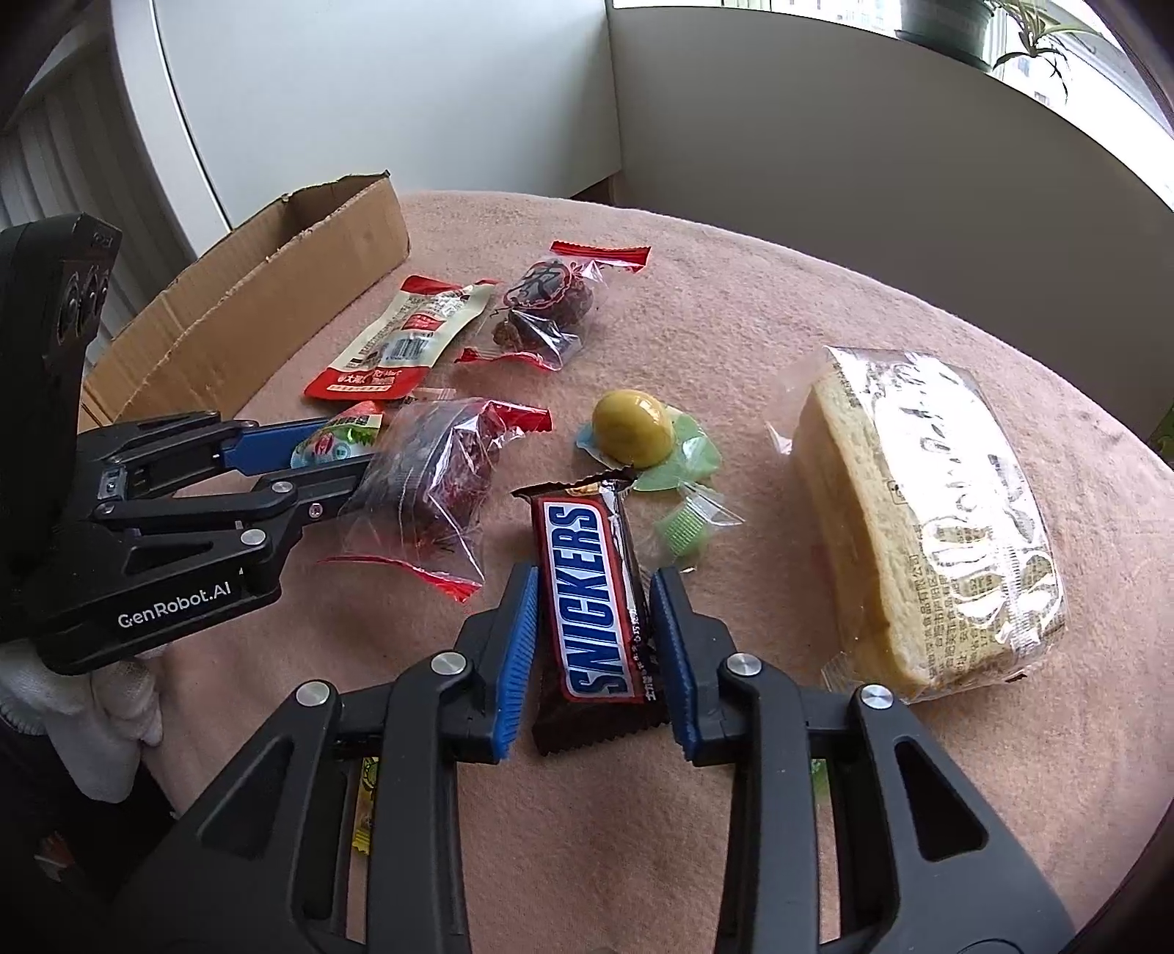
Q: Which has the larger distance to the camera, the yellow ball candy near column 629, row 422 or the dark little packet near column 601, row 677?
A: Farther: the yellow ball candy
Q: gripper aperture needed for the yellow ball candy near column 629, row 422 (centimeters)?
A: About 3 cm, judging by the image.
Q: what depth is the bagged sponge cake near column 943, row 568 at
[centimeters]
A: It's about 8 cm away.
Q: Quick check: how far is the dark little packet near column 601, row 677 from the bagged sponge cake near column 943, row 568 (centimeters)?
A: Approximately 9 cm.
